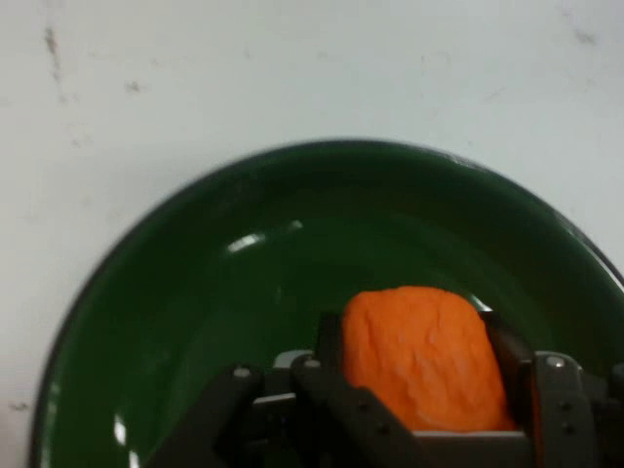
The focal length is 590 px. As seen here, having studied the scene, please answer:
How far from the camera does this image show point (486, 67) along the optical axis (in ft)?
1.006

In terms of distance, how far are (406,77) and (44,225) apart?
0.626 feet

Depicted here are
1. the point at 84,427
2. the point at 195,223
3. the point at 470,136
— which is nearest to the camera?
the point at 84,427

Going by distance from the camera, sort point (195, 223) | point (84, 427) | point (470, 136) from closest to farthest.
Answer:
point (84, 427) < point (195, 223) < point (470, 136)

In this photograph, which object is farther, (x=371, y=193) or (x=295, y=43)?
(x=295, y=43)

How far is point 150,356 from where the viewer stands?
232 millimetres

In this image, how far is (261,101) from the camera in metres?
0.302

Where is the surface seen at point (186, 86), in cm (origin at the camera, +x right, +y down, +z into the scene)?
(-6.5, -7.6, 30.7)

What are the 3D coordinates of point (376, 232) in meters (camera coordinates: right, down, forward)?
(0.028, 0.000, 0.256)

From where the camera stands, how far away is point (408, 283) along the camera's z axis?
249 mm

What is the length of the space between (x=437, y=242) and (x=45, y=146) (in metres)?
0.195

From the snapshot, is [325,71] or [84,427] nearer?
[84,427]

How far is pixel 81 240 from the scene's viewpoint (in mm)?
270

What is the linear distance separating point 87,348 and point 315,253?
3.83 inches

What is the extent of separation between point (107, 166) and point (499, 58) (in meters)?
0.206

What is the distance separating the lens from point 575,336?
227mm

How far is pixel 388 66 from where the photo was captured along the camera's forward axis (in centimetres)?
30.9

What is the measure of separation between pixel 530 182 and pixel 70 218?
21.4cm

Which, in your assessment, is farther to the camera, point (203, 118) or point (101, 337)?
point (203, 118)

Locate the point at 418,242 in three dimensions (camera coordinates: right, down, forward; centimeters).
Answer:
(4.5, 0.4, 25.3)

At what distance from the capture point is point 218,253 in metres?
0.250

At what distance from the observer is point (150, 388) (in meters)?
0.229

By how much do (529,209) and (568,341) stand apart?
53mm
